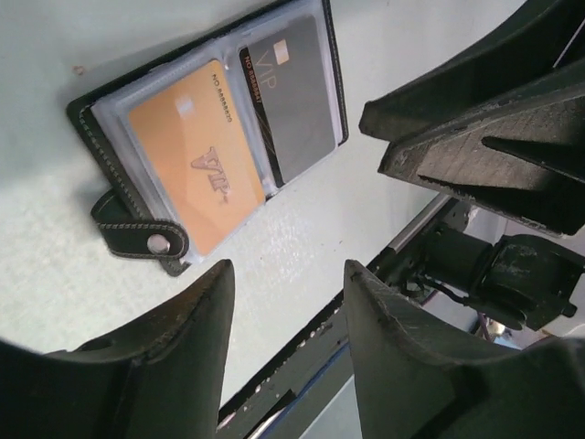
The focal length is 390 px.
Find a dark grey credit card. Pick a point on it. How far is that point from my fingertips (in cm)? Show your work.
Where the fingertips would meet: at (287, 268), depth ≈ 14.9 cm
Dark grey credit card: at (282, 68), depth ≈ 21.2 cm
Forward = object depth - fingertip depth = 21.2 - 14.9 = 6.3 cm
Right of the fingertips ≈ -0.3 cm
Down from the fingertips ≈ -10.1 cm
Total distance = √(forward² + right² + down²) = √(6.3² + (-0.3)² + (-10.1)²) = 11.9 cm
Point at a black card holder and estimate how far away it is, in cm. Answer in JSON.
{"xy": [129, 228], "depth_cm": 16.6}
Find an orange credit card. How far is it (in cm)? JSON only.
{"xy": [186, 123], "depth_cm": 17.9}
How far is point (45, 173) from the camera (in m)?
0.157
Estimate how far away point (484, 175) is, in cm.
15.2
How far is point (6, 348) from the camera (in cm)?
3.6
